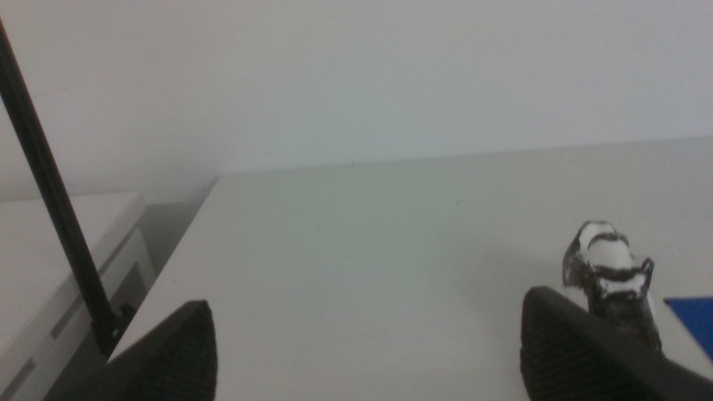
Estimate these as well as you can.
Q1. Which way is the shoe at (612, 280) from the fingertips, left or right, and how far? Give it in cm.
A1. 14.6 cm to the right.

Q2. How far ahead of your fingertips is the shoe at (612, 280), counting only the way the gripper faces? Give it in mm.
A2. Approx. 159 mm.

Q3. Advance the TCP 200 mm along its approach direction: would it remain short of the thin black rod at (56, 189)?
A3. Yes.

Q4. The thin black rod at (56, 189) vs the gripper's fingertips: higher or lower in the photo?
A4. Higher.

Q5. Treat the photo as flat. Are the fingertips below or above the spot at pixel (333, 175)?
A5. Below.

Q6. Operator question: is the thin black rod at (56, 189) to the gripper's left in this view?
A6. Yes.

